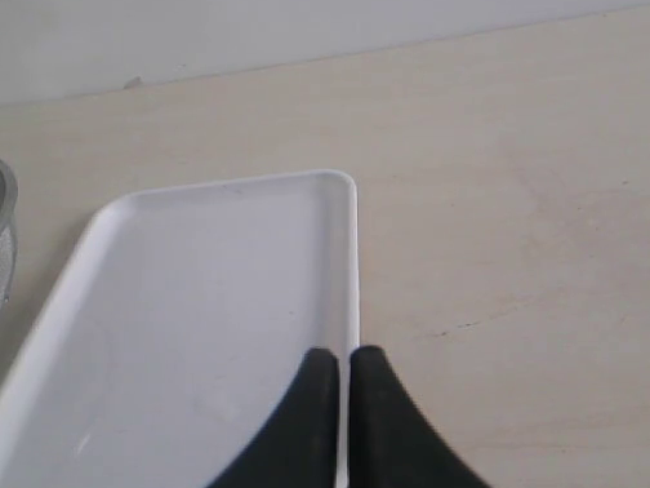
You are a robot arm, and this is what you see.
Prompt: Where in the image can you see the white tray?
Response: (185, 328)

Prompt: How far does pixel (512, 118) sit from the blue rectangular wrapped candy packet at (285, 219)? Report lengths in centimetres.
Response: I can't spot any blue rectangular wrapped candy packet.

